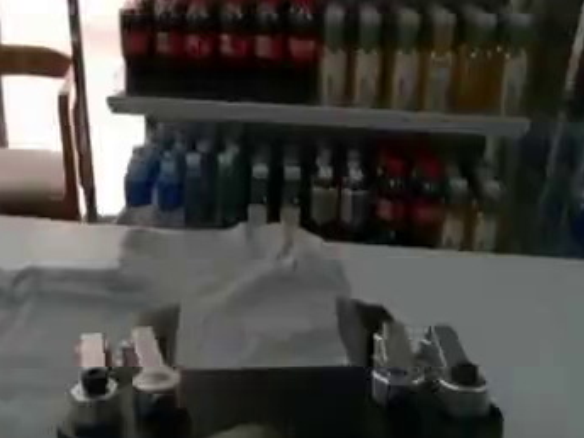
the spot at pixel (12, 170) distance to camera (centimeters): 139.6
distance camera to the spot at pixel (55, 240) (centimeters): 49.2
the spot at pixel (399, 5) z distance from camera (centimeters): 119.8
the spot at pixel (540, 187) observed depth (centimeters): 116.7
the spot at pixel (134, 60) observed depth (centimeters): 119.1
